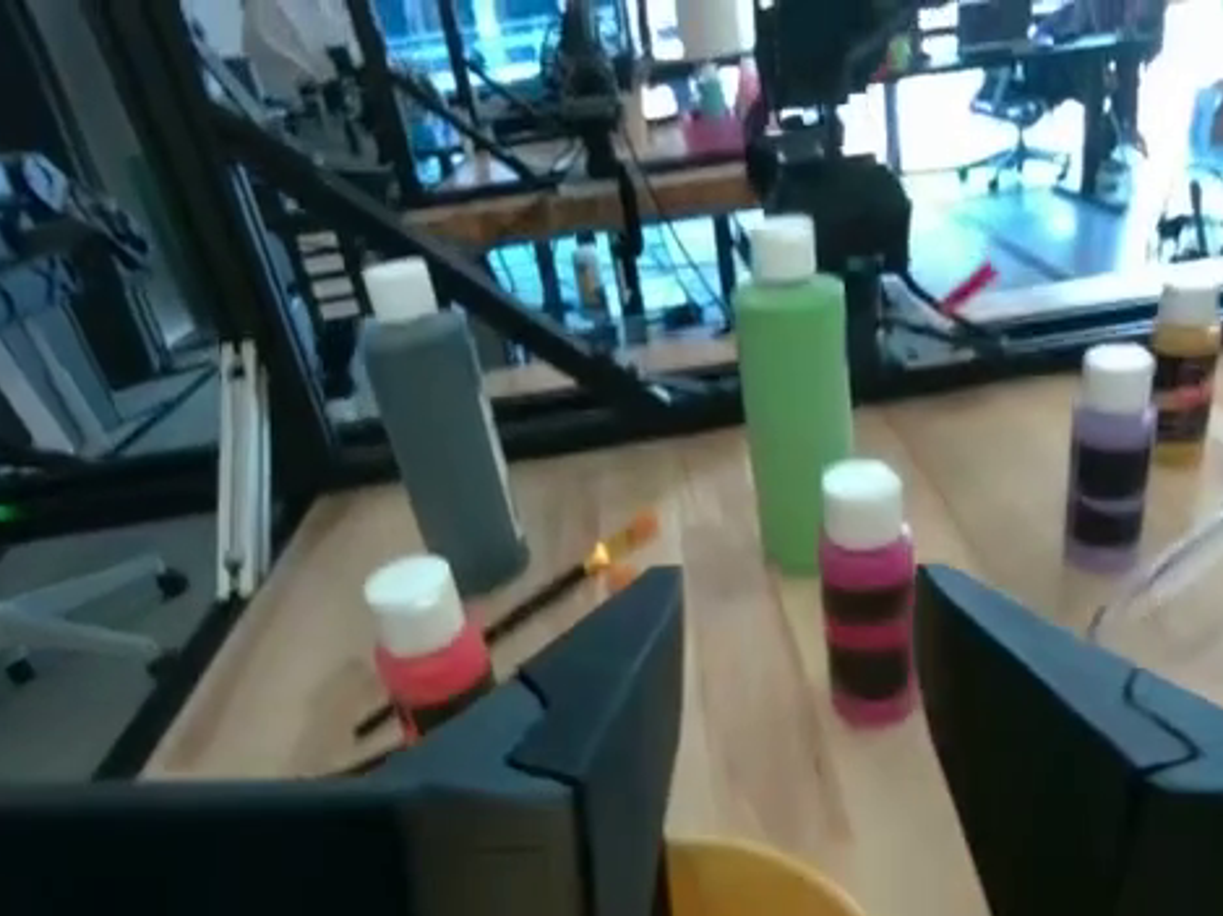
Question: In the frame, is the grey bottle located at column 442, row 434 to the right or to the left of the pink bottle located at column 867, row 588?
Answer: left

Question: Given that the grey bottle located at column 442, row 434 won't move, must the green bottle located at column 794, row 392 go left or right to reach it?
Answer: left

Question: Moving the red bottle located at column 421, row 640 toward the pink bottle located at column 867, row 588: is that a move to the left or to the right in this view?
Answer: right

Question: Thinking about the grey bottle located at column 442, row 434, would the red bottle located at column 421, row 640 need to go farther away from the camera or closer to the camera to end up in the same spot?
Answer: farther

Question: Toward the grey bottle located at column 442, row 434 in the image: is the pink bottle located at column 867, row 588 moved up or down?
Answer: up

